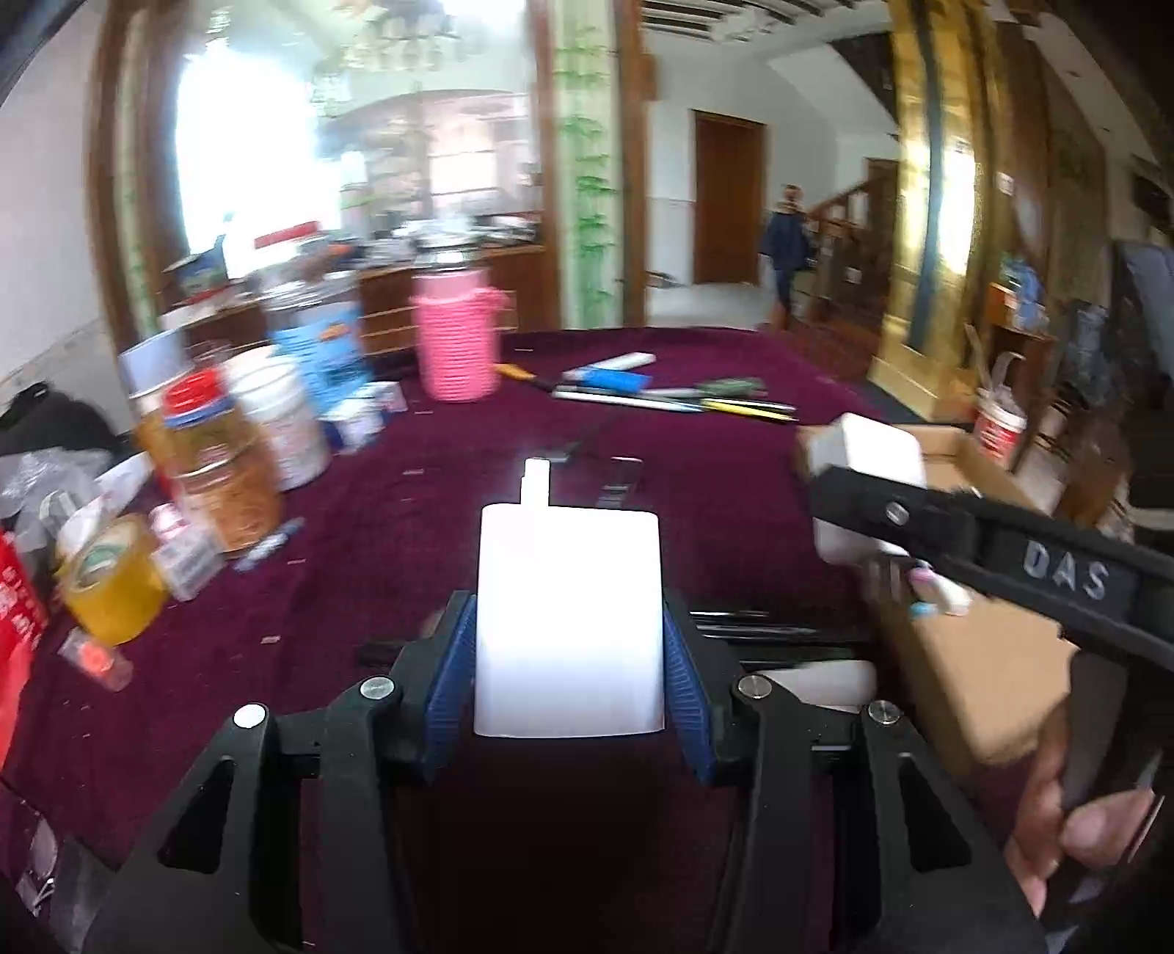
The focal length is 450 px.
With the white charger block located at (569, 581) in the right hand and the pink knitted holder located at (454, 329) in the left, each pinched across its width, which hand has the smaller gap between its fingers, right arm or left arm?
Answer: Right arm.
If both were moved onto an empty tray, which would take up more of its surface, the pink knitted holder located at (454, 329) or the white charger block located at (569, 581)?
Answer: The pink knitted holder.
